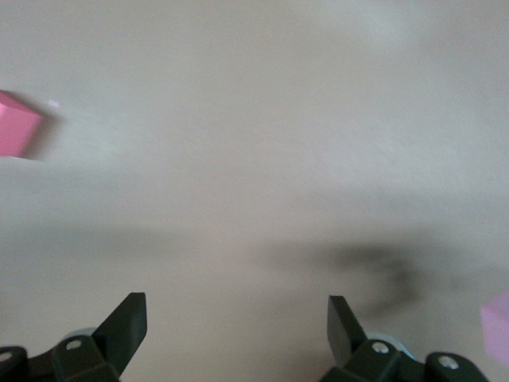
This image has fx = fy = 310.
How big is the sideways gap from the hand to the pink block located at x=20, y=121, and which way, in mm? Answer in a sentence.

The left/right displacement of the pink block located at x=20, y=121 relative to the tool tip is 258 millimetres to the left.

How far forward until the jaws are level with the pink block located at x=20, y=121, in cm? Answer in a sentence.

Looking down the gripper's axis, the fingertips are behind the pink block located at x=20, y=121 by 19.3 centimetres.

